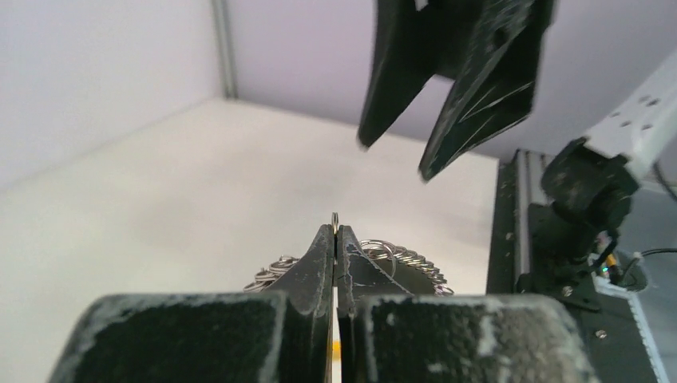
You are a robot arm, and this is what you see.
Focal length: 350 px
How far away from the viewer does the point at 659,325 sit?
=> 37.9 centimeters
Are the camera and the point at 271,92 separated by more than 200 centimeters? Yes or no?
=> no
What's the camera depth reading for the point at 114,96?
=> 63.9 centimeters
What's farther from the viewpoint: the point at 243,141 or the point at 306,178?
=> the point at 243,141
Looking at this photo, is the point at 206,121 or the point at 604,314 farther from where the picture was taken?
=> the point at 206,121
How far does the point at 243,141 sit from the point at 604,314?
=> 63.0 centimeters
